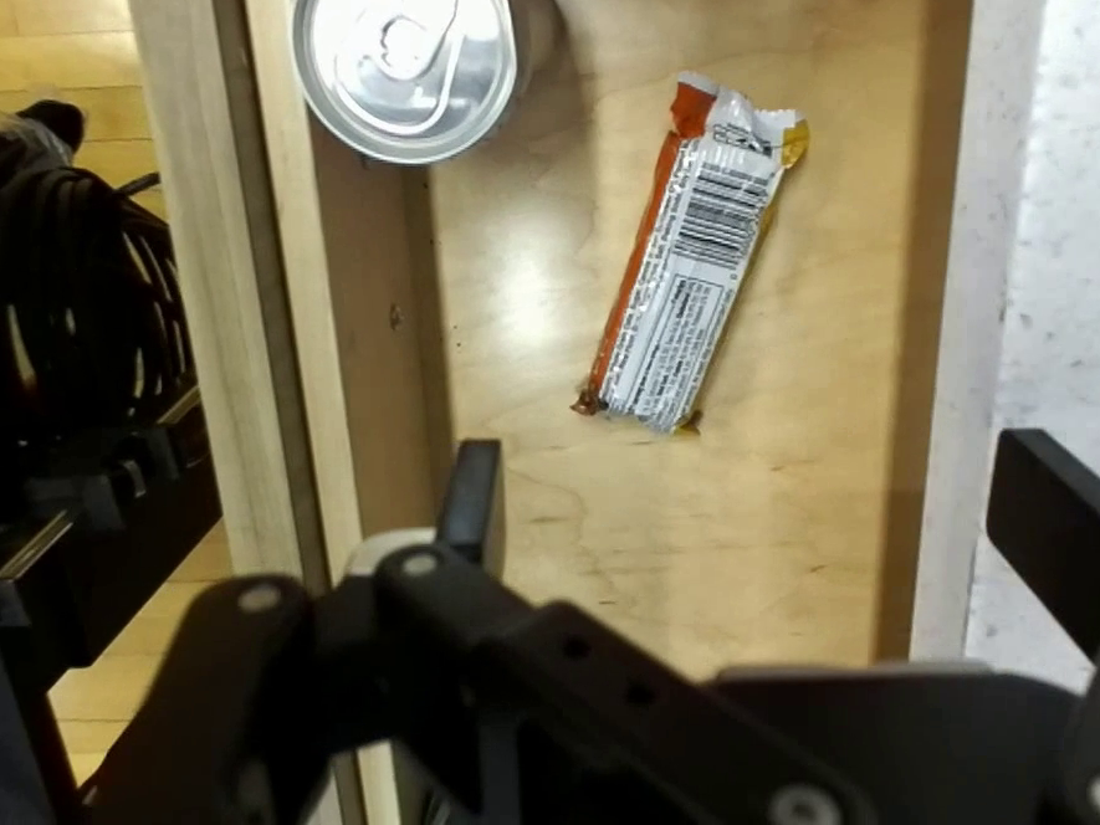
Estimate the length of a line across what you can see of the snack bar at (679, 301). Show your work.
Physical size ≈ 11.6 cm
Endpoints: (641, 423), (745, 99)
Size in the image = √((745 − 641)² + (423 − 99)²) = 340 px
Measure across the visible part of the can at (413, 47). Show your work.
Physical size ≈ 5.3 cm
Endpoints: (293, 47), (516, 47)
Size in the image = 516 − 293 = 223 px
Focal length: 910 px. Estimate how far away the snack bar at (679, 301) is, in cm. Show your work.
Depth = focal length × physical size / size in the image = 910 × 11.6 / 340 = 31.0 cm
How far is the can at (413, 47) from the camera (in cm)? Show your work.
Depth = focal length × physical size / size in the image = 910 × 5.3 / 223 = 21.6 cm
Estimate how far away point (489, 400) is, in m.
0.354
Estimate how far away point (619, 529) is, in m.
0.369
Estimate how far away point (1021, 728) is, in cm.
8.6
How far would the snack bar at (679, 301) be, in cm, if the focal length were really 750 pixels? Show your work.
Depth = focal length × physical size / size in the image = 750 × 11.6 / 340 = 25.6 cm
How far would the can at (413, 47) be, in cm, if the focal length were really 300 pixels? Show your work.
Depth = focal length × physical size / size in the image = 300 × 5.3 / 223 = 7.1 cm
